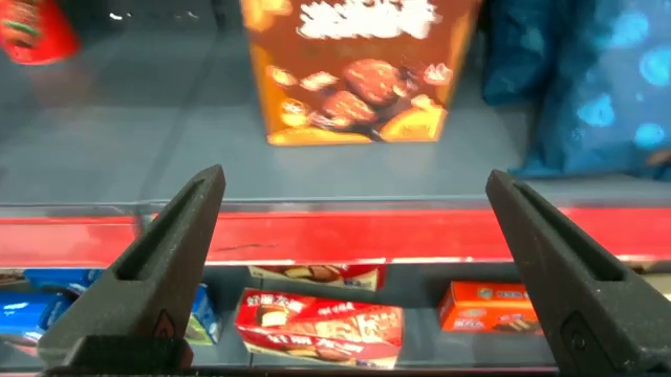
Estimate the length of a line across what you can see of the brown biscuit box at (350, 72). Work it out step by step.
Actual span ≈ 12.9 cm
Opposite edges: (255, 72), (455, 72)
Span in pixels = 455 − 255 = 200 px
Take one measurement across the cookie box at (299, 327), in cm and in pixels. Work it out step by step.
Actual span ≈ 23.5 cm
Opposite edges: (236, 319), (402, 340)
Span in pixels = √((402 − 236)² + (340 − 319)²) = 167 px
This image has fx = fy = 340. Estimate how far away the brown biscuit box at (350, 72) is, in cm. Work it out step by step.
Distance = focal length × actual span / span in pixels = 340 × 12.9 / 200 = 21.9 cm
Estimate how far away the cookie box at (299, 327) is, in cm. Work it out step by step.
Distance = focal length × actual span / span in pixels = 340 × 23.5 / 167 = 47.8 cm
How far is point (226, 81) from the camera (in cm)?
34.2
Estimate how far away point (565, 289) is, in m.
0.079
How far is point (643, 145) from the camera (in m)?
0.202
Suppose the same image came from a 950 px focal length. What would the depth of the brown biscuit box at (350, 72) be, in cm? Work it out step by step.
Distance = focal length × actual span / span in pixels = 950 × 12.9 / 200 = 61.3 cm
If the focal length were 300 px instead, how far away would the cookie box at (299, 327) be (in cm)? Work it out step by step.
Distance = focal length × actual span / span in pixels = 300 × 23.5 / 167 = 42.2 cm
